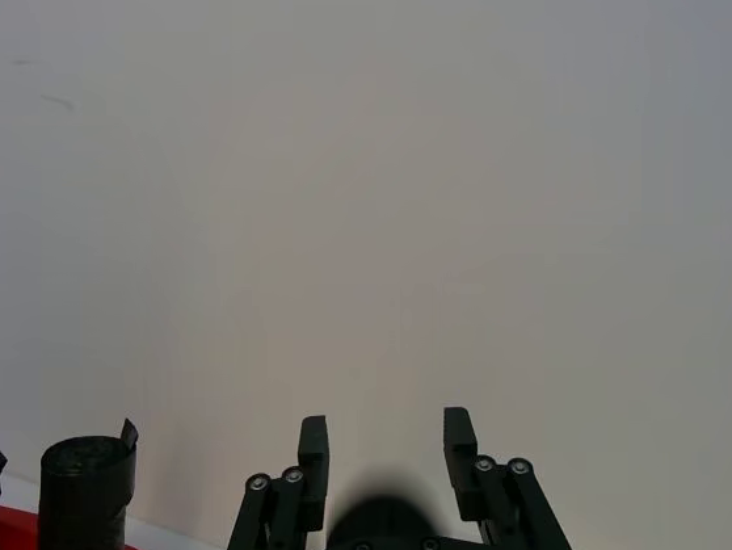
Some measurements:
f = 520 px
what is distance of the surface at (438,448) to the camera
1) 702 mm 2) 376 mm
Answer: 2
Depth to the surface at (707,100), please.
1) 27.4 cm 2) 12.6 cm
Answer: 1
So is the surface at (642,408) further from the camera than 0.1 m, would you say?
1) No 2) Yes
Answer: 2
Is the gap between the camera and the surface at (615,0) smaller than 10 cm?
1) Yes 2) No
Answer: 2
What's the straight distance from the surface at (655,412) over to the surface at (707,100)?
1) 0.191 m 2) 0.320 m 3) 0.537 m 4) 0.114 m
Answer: 1
